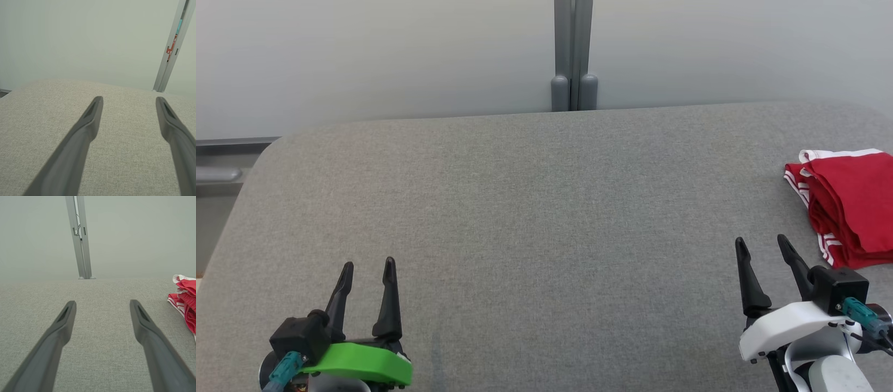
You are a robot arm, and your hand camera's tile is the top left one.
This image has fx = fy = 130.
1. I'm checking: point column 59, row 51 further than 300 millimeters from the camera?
Yep
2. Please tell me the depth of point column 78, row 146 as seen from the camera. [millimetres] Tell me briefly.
Depth: 74 millimeters.
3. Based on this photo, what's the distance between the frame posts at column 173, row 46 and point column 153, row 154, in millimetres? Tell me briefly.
Best guess: 614 millimeters.
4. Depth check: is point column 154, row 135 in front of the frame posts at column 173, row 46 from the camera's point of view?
Yep
